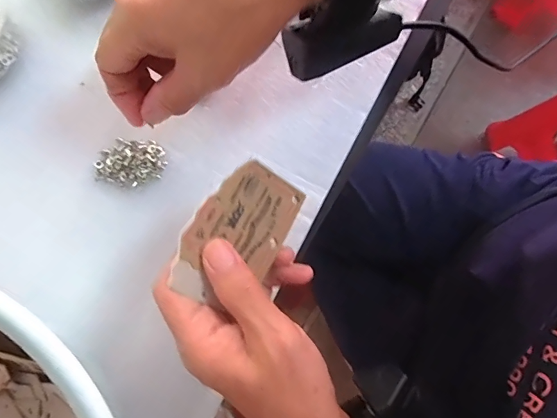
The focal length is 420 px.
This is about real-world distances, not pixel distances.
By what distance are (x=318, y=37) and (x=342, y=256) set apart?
29.7 centimetres

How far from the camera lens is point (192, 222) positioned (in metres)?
0.229

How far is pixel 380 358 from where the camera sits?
0.454 metres

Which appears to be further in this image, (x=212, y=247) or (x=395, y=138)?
(x=395, y=138)

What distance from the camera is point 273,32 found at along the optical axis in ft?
0.704

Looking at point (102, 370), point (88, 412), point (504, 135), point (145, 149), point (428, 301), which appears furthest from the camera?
point (504, 135)

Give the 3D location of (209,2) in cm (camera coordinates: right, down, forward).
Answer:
(-3.3, -9.9, 20.1)

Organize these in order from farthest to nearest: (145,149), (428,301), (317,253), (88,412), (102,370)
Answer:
1. (317,253)
2. (428,301)
3. (145,149)
4. (102,370)
5. (88,412)

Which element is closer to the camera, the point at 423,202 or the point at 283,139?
the point at 283,139

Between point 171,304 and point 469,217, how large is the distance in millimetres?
346

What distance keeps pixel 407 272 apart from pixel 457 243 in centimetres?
6.1

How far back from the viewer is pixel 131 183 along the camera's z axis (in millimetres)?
313

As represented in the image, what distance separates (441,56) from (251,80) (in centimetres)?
93.7

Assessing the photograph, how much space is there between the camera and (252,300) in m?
0.220

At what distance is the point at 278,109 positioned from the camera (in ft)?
1.036

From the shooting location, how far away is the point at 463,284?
44.5 cm

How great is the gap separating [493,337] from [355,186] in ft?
0.688

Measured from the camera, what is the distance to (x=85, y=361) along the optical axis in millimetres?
278

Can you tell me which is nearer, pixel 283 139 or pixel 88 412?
pixel 88 412

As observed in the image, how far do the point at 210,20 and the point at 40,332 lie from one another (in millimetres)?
174

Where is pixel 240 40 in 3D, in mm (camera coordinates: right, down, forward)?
(-20, -87, 215)

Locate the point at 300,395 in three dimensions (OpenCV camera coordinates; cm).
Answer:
(1.1, 9.5, 21.3)

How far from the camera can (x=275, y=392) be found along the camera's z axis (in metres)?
0.211
